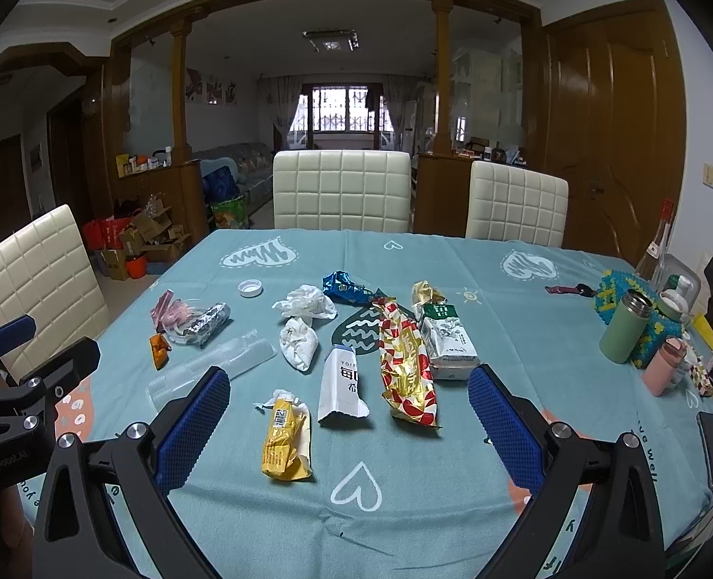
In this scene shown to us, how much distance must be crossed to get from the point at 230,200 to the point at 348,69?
3.879 meters

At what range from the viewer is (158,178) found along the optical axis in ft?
6.238

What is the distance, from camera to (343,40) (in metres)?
2.817

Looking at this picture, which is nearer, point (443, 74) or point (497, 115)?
point (443, 74)

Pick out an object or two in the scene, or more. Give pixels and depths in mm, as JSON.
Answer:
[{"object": "yellow wrapper", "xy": [286, 439], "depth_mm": 225}, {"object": "matt cloth", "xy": [396, 531], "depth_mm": 172}]

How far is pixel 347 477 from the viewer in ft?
0.712

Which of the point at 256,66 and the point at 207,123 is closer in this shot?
the point at 207,123

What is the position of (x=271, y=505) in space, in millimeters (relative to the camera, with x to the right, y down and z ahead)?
(-69, 181, 186)

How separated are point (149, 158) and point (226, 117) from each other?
2437mm

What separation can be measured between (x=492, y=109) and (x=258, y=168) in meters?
3.670

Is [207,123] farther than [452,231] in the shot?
Yes

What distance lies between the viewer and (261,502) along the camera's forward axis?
0.615 ft

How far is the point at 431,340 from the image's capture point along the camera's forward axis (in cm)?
33.1

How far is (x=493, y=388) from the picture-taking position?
91 mm

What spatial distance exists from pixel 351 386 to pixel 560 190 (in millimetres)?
964

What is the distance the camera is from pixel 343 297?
0.442m

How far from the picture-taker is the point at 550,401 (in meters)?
0.278

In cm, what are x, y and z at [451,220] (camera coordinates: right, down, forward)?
(69.9, -50.7, 203.0)
